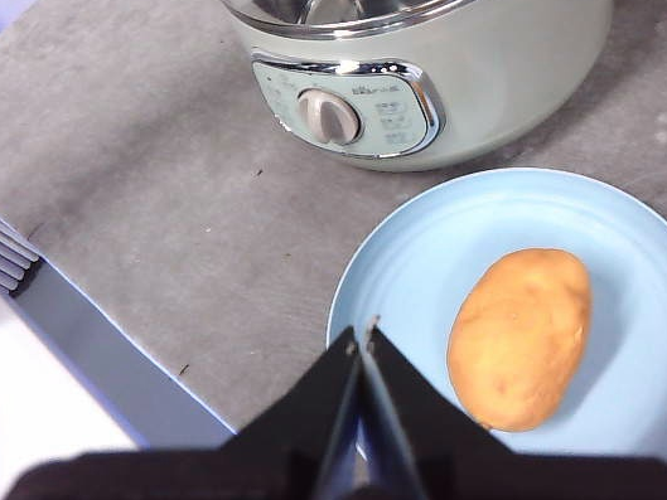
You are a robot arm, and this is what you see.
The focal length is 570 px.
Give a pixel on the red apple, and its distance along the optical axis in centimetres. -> I can't find the red apple in this picture.
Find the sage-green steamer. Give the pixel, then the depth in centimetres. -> (517,68), 31 cm
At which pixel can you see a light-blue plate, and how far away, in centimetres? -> (416,247), 36 cm
